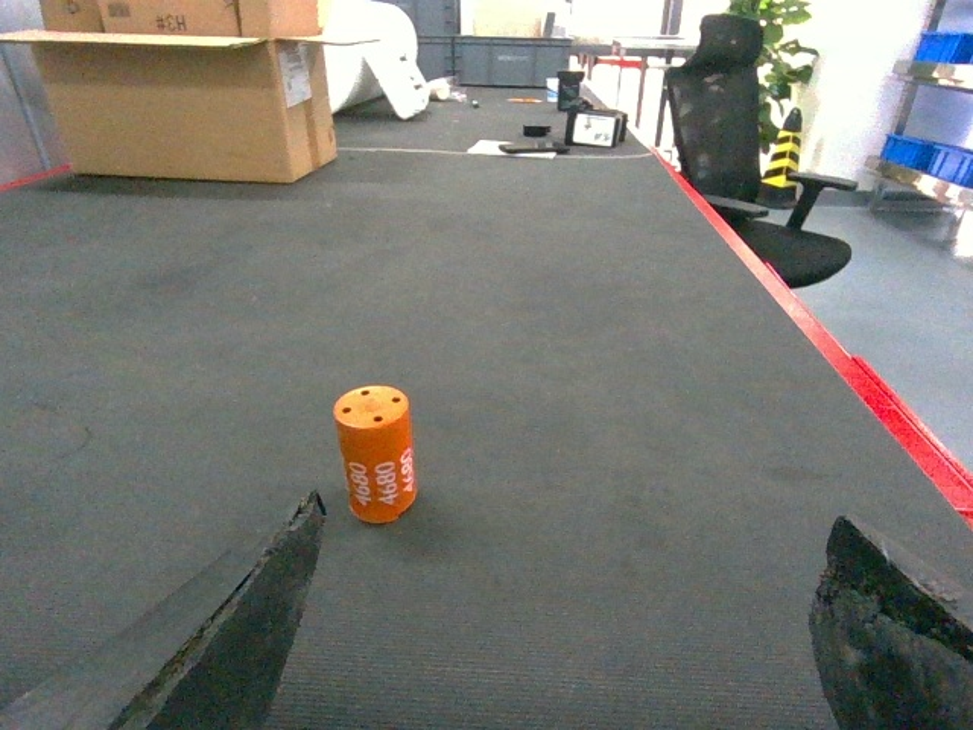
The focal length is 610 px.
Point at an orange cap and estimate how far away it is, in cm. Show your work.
Location: (373, 422)
Opposite edges: (368, 386), (385, 522)
Size in pixels = √((385 - 368)² + (522 - 386)²) = 137 px
Real size ≈ 8.8 cm
Distance from the camera = focal length × real size / size in pixels = 610 × 8.8 / 137 = 39.2 cm
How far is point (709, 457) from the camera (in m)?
0.47
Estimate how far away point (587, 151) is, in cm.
150.4
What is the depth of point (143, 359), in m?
0.58
